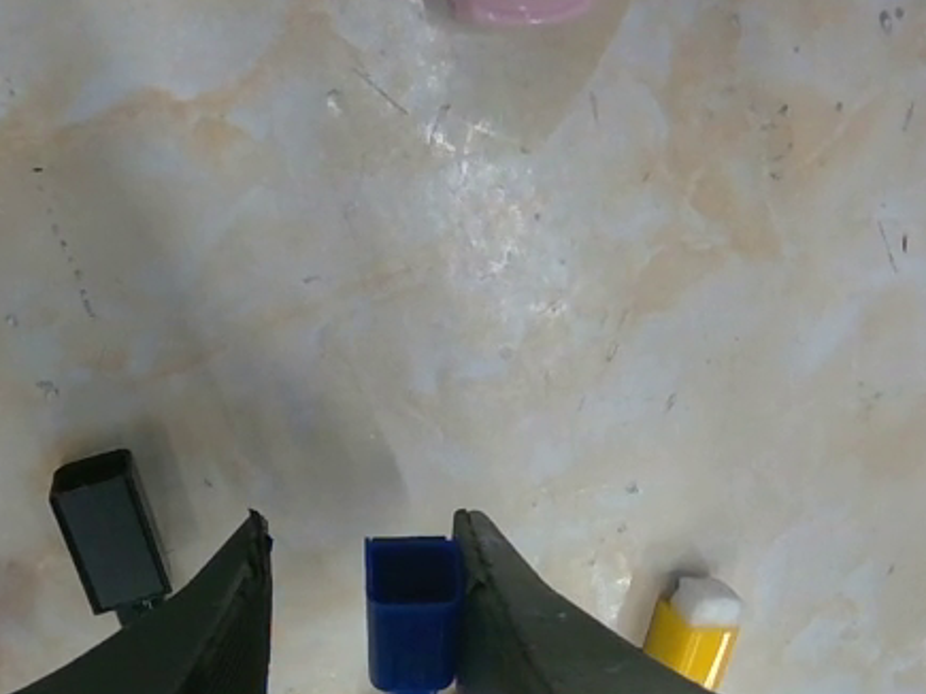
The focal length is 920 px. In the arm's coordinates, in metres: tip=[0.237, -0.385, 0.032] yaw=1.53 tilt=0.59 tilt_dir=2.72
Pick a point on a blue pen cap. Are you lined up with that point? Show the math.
Blue pen cap: at (411, 565)
Where the gripper would land: (368, 534)
Gap right in the picture: about 0.003 m
Gap up in the picture: about 0.002 m
Picture right, in the arm's axes = (cos(yaw), sin(yaw)) = (cos(1.53), sin(1.53)) = (0.041, 0.999)
Picture up, in the arm's axes = (-sin(yaw), cos(yaw)) = (-0.999, 0.041)
Move = gap right * picture right + gap up * picture up = 0.003 * (0.041, 0.999) + 0.002 * (-0.999, 0.041) = (-0.002, 0.003) m
Goal = tip + move = (0.237, -0.385) + (-0.002, 0.003) = (0.235, -0.382) m
Length of the move = sqrt((-0.002)^2 + 0.003^2) = 0.004 m
Lined up (within 0.02 m)? 0.004 < 0.02, so yes
